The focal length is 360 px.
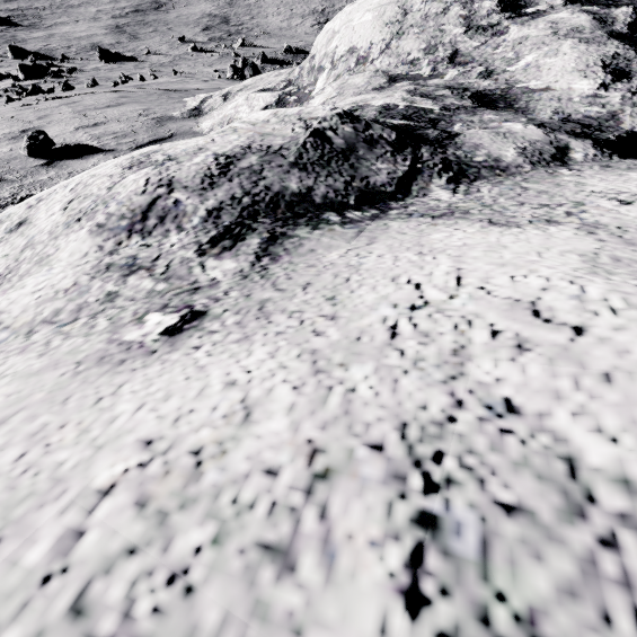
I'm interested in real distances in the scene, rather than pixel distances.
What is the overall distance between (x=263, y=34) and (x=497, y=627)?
237 feet

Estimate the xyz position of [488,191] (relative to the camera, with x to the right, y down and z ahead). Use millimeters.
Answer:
(836, -626, 1748)

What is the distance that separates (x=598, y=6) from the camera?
12.0ft

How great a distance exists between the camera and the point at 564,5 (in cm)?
371

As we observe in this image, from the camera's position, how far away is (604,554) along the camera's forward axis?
1.52 ft

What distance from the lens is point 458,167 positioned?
1961mm

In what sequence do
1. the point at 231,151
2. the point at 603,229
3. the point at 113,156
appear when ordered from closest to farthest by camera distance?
the point at 603,229 < the point at 231,151 < the point at 113,156

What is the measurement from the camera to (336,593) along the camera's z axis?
46 centimetres

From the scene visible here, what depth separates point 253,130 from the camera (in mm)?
2231

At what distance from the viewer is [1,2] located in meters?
76.3

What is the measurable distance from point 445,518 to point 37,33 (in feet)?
266

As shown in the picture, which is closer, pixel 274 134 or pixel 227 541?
pixel 227 541

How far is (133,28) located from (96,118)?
7185 centimetres

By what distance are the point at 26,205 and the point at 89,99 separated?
9.56 meters

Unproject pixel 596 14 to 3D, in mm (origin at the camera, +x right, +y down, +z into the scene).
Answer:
(2801, -3061, 3545)

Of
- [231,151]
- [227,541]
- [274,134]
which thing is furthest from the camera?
[274,134]

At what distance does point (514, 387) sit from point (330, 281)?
2.13 feet

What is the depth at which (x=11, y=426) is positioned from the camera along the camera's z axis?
2.68 ft

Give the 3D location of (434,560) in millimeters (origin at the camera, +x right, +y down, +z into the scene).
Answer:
(153, 319, 473)

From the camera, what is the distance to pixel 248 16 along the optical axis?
67.8m

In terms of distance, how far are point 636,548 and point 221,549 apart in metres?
0.56

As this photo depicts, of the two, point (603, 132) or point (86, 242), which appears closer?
point (86, 242)

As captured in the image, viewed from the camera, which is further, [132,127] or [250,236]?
[132,127]
